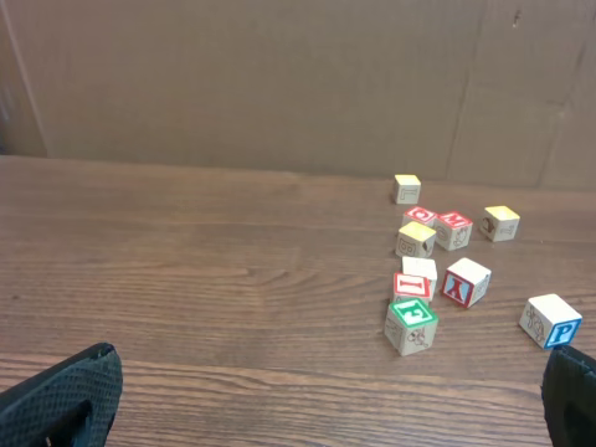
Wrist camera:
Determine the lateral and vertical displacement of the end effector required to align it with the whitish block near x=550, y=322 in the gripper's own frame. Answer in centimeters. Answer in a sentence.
In the gripper's frame, pointing the fingers straight at the whitish block near x=550, y=322 calls for a shift of 17.8cm to the right and 13.8cm down.
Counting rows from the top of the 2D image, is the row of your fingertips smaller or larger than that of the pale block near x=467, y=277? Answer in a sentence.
The row number is larger for the fingertips.
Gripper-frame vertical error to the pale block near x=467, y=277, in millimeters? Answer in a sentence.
The up/down move of the end effector in its own frame that lines it up with the pale block near x=467, y=277 is 130mm down.
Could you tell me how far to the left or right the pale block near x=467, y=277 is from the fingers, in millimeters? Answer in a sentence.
Laterally, the pale block near x=467, y=277 lies away from the gripper tips by 126mm to the right.
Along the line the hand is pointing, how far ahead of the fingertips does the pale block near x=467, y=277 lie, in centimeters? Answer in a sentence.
Only counting the approach direction, the pale block near x=467, y=277 is forward of the fingertip plane by 23.3cm.
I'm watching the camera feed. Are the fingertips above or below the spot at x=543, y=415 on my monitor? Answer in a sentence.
The fingertips appear above the spot at x=543, y=415 in the picture.
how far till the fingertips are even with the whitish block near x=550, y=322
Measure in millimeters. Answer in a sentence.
Projected onto the approach axis, the distance from the fingertips to the whitish block near x=550, y=322 comes to 182mm.
